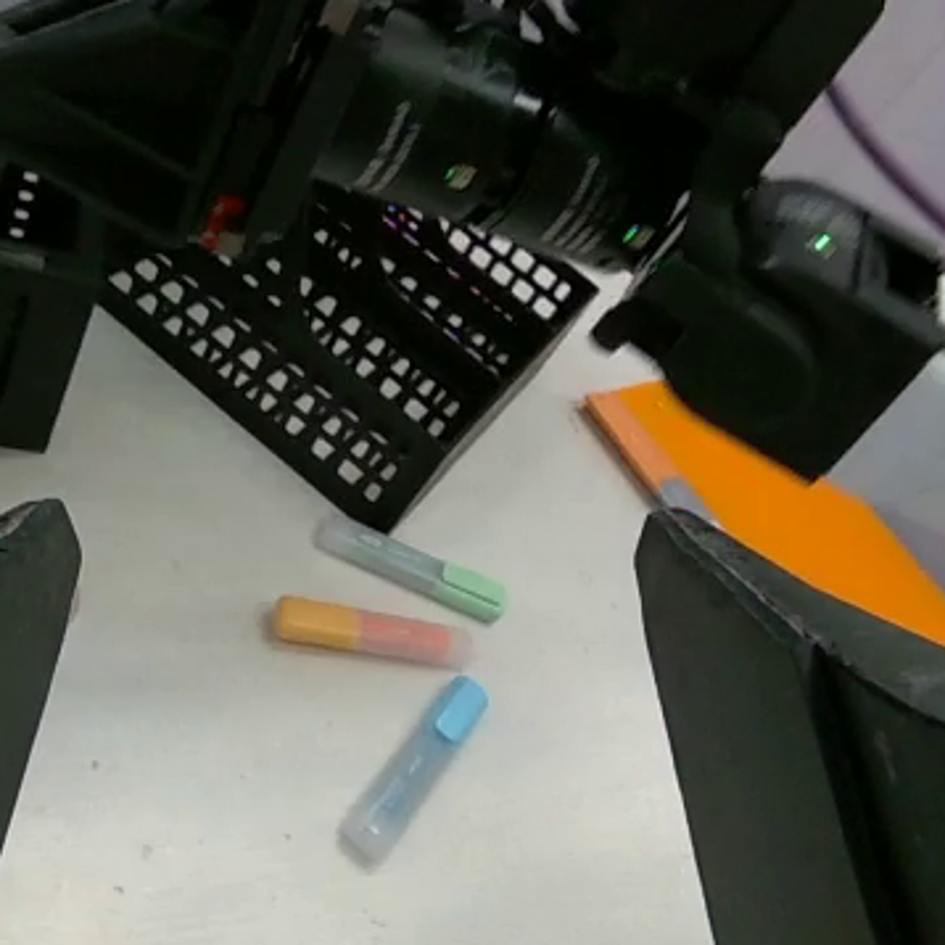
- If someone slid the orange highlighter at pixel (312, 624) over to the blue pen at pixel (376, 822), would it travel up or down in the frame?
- Down.
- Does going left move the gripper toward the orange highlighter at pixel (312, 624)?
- Yes.
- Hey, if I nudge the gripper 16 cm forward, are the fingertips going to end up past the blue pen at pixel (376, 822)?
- Yes.
